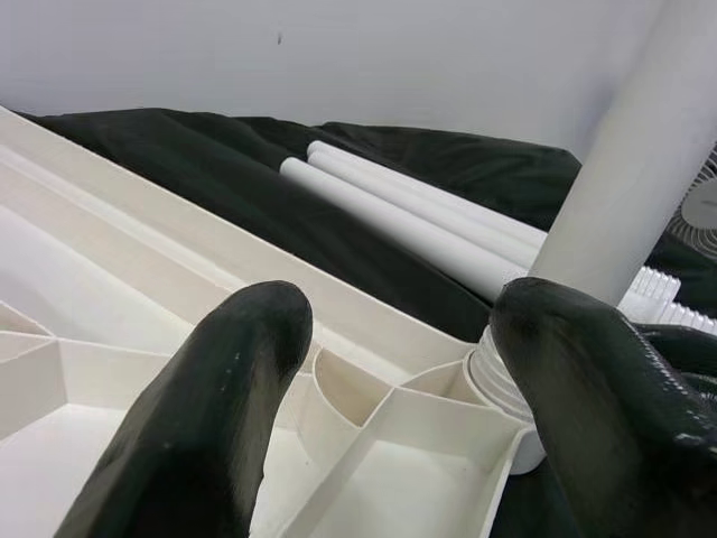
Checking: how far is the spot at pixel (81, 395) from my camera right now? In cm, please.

I'd estimate 20.4 cm.

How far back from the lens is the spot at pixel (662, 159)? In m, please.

Depth: 0.156 m.

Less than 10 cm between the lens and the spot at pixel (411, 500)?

nope

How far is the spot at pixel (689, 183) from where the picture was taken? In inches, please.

It's roughly 6.4 in from the lens.

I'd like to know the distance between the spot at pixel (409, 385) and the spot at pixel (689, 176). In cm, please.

They're about 14.1 cm apart.

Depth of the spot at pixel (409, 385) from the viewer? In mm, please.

Roughly 211 mm from the viewpoint.

